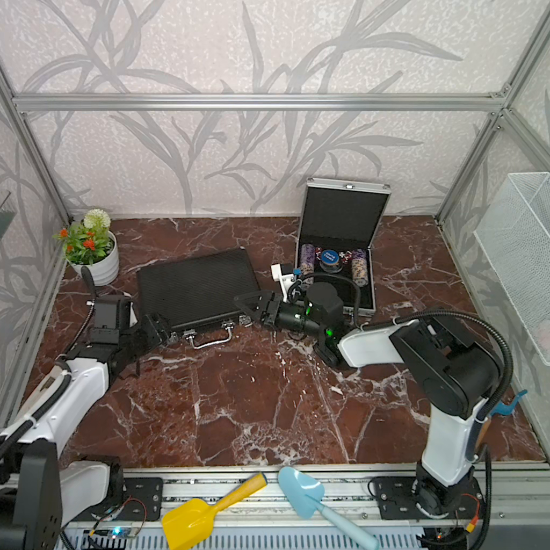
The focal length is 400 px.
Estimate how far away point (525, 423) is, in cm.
84.7
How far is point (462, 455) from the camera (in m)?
0.594
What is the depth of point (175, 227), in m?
1.215
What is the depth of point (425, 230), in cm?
120.5
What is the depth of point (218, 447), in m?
0.813
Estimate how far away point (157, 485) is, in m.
0.762
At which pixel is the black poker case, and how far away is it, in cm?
(205, 291), 100.1 cm
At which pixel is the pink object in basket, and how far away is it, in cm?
(545, 331), 75.3 cm
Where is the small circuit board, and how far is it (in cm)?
(124, 531), 71.8 cm
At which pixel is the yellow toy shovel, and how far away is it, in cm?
(188, 523), 72.0 cm
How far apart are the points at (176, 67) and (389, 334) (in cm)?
74.0
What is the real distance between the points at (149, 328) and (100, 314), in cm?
13.5
